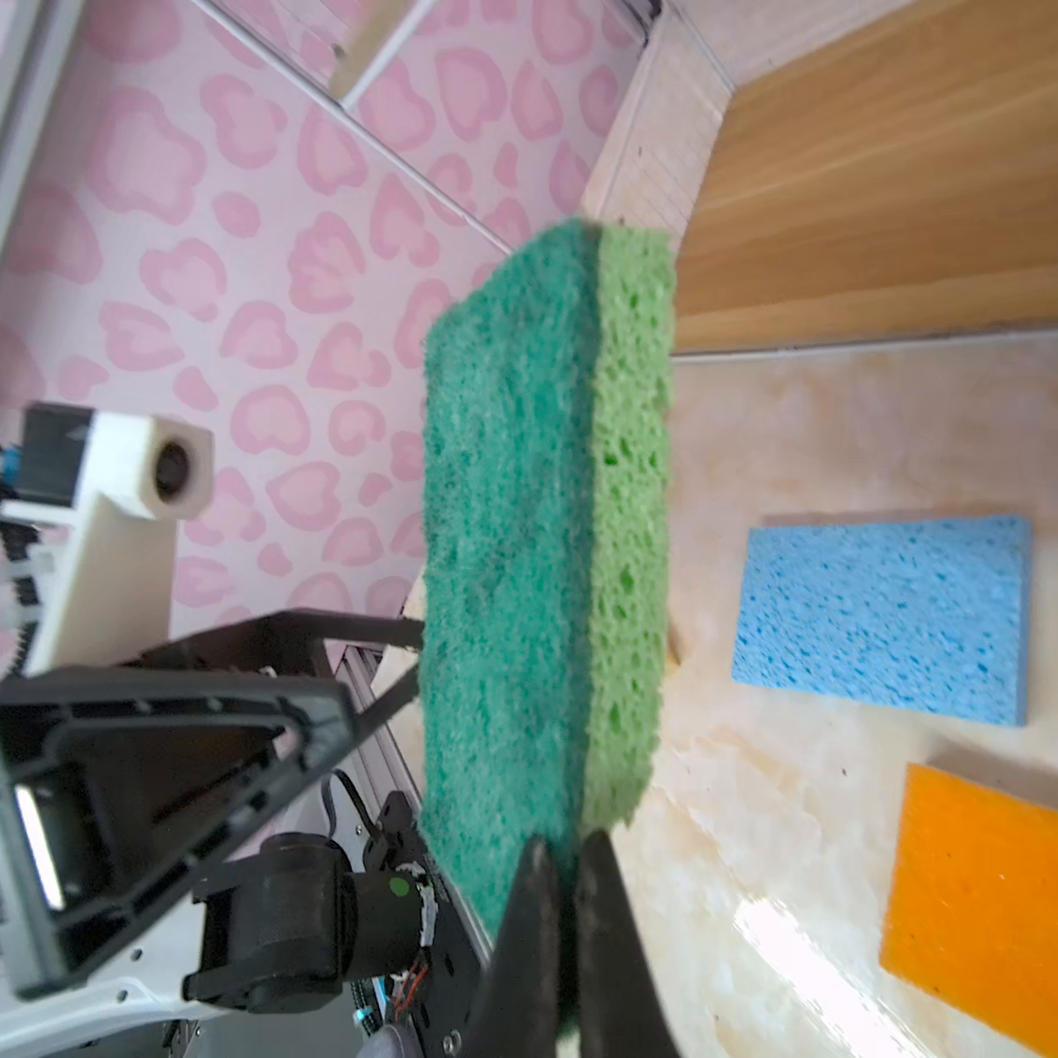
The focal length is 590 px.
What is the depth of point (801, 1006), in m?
0.249
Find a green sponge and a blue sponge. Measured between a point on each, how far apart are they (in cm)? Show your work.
Green sponge: at (546, 354), depth ≈ 8.8 cm
Blue sponge: at (881, 614), depth ≈ 25.4 cm
Difference in the image plane ≈ 15.1 cm
Depth difference = 25.4 - 8.8 = 16.6 cm
Distance = √(difference in the image plane² + depth difference²) = √(15.1² + 16.6²) = 22.4 cm
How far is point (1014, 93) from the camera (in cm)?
27.0
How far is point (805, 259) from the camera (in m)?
0.333
